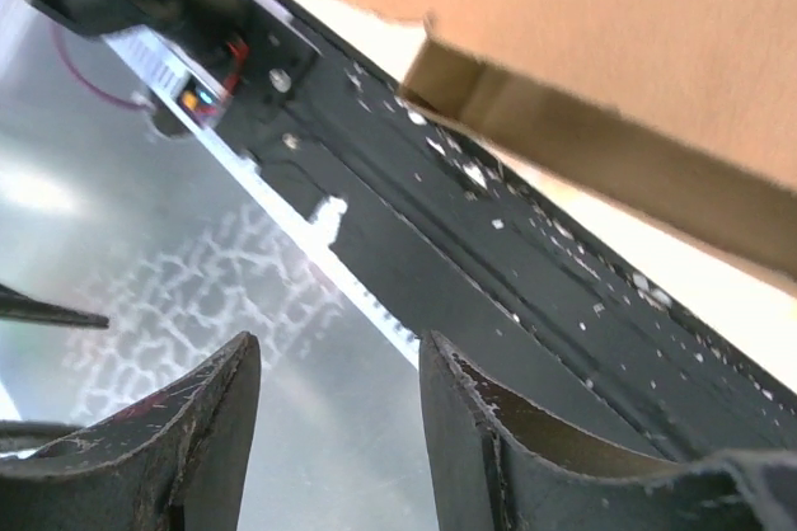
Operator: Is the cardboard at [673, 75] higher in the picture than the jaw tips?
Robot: Yes.
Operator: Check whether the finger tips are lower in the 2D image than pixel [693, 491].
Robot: No.
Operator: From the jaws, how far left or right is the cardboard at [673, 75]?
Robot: About 8.9 centimeters right, I think.
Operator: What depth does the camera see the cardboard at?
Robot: I'd say 14.5 centimeters.
